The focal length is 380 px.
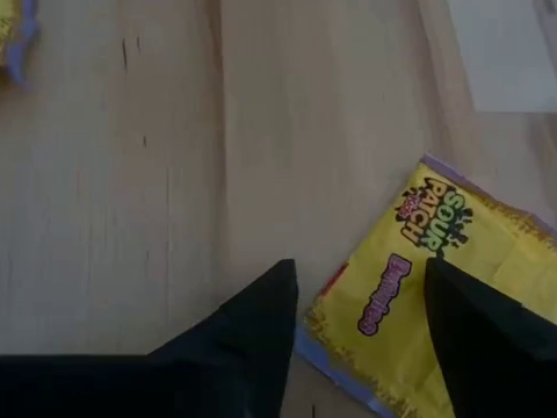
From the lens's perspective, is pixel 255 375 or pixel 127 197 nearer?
pixel 255 375

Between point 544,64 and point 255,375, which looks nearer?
point 255,375

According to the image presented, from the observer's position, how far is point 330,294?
0.11m

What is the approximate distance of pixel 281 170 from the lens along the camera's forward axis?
116 mm

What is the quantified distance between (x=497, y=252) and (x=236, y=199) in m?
0.08

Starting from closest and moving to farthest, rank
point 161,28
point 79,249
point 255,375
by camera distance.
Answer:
point 255,375 → point 79,249 → point 161,28

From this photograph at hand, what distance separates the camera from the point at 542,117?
132 millimetres

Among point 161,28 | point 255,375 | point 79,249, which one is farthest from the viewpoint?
point 161,28

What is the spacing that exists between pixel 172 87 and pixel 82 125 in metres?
0.03

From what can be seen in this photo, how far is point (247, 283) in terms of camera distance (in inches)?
4.15

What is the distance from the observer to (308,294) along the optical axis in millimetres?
106

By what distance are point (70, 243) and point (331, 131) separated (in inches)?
3.21

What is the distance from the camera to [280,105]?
4.83 inches

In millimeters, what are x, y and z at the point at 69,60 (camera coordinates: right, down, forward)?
(-63, -45, 120)

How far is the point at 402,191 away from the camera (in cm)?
11.7

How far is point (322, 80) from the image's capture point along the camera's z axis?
127mm

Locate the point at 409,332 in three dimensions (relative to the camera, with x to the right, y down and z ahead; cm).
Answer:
(3.7, 3.5, 10.3)

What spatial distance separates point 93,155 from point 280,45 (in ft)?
0.23

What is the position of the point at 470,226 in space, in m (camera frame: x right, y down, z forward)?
(0.058, 0.005, 0.109)

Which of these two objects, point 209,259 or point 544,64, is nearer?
point 209,259

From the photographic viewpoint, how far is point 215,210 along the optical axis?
4.36 inches

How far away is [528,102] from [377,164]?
6.9cm

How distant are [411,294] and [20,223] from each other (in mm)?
108
